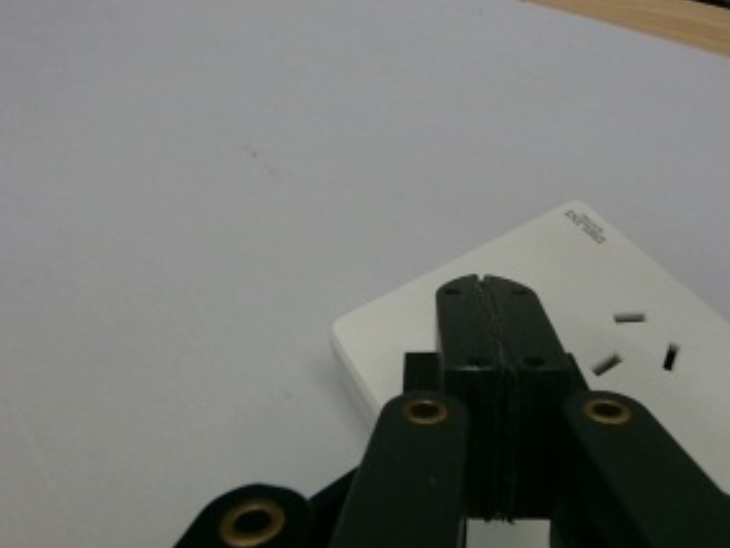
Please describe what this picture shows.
A black robotic gripper is positioned above a white, slotted electrical socket panel that rests on a pale, plain surface.
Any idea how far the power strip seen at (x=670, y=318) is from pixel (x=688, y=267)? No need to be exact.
about 5 centimeters
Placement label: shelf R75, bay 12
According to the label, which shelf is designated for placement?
Shelf R75
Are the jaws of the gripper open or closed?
The jaws of the gripper are closed.
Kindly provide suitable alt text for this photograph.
Close view of a dark mechanical gripper over a white socket plate.
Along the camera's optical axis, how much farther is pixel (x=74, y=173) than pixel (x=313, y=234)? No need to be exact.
about 4 centimeters
